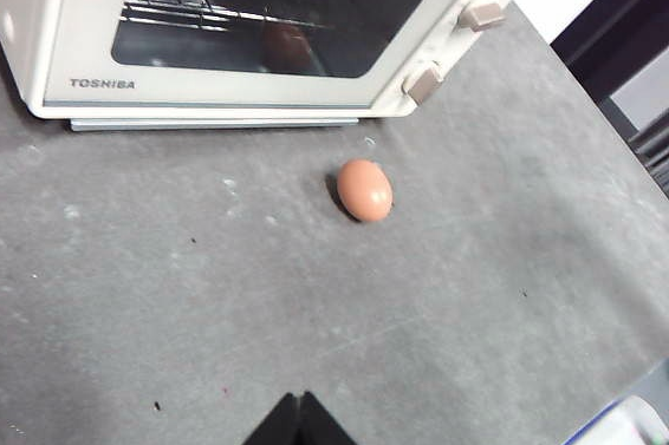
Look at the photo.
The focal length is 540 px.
the egg L-R distance from jaws (inches; positive means right) = +2
lens-to-egg distance (inches) = 18
